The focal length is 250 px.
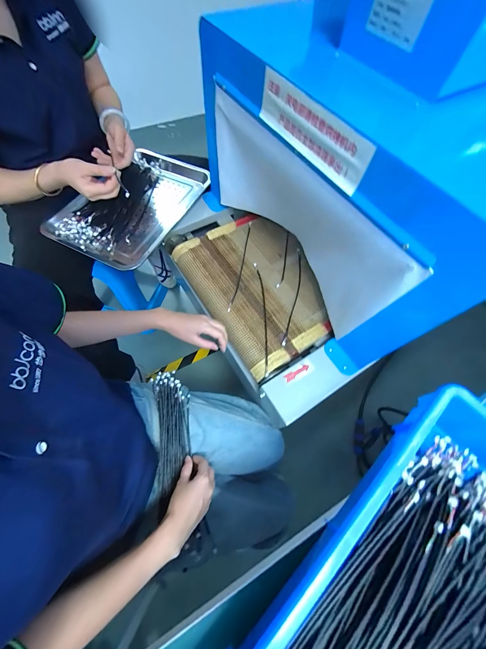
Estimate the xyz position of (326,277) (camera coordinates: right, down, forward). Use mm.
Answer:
(180, -102, 536)

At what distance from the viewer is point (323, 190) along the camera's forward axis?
37.1 cm

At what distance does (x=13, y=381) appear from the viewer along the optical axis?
0.241 meters

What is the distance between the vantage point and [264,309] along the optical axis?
569 mm

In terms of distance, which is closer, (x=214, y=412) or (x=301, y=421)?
(x=214, y=412)

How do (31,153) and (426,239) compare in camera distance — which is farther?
(31,153)

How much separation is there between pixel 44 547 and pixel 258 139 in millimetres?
615

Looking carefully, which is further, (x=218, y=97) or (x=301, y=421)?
(x=301, y=421)

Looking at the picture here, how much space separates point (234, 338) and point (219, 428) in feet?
0.615

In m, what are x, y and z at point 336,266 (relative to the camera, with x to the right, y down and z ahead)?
(0.185, -0.115, 0.490)

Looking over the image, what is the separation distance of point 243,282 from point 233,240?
138 mm

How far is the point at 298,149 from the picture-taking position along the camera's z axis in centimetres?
36.9

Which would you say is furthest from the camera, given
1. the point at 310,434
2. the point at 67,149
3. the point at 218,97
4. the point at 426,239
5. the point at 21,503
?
the point at 310,434

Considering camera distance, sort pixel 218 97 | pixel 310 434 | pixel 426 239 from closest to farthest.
pixel 426 239 → pixel 218 97 → pixel 310 434

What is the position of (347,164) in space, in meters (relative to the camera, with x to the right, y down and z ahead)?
(0.133, -0.204, 0.316)

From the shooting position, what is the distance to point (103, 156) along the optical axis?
0.624 meters

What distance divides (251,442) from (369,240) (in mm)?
418

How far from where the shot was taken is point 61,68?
55.3 cm

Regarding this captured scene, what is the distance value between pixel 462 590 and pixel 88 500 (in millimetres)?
393

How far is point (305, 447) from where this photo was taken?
1029 millimetres

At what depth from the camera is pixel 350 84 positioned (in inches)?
15.69

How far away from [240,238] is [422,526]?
2.073ft

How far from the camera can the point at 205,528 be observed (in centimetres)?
45.8
